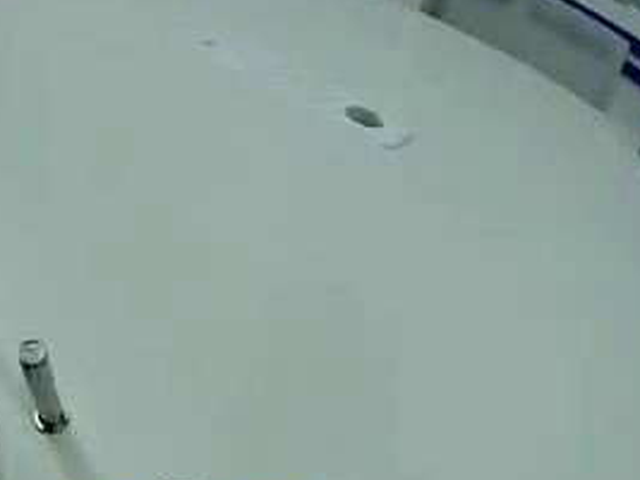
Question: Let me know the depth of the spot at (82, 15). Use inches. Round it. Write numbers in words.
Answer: Twenty-two inches

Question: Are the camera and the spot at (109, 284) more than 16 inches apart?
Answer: No

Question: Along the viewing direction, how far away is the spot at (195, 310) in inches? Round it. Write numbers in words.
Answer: Eleven inches

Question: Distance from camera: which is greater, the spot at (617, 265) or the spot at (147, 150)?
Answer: The spot at (617, 265)

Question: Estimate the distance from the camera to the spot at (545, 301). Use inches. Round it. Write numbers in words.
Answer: Fifteen inches

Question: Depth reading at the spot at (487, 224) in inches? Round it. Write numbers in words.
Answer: Seventeen inches

